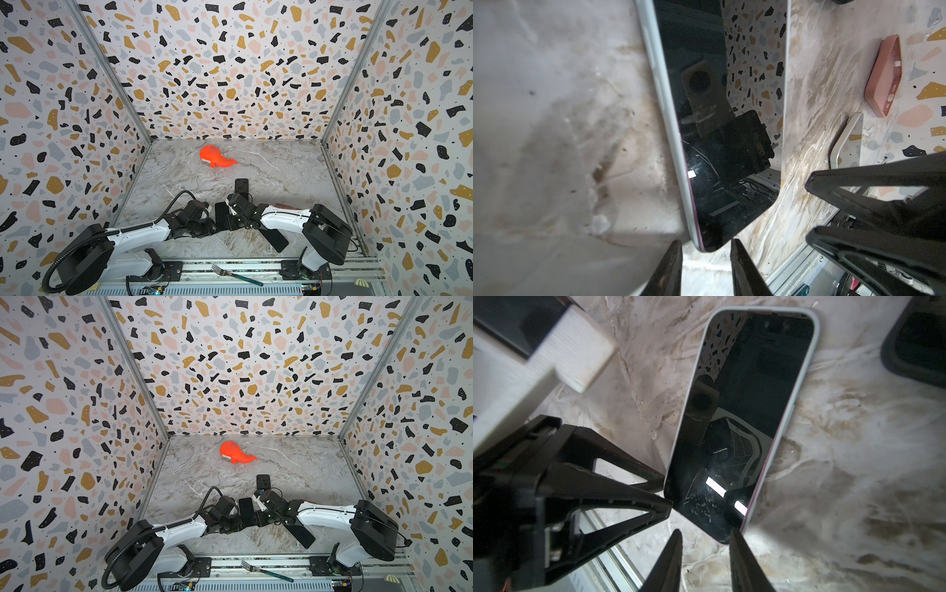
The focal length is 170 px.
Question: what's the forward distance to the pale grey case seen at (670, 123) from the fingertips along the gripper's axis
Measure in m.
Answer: 0.006 metres

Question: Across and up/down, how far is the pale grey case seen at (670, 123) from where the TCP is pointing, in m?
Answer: 0.014 metres left, 0.068 metres up

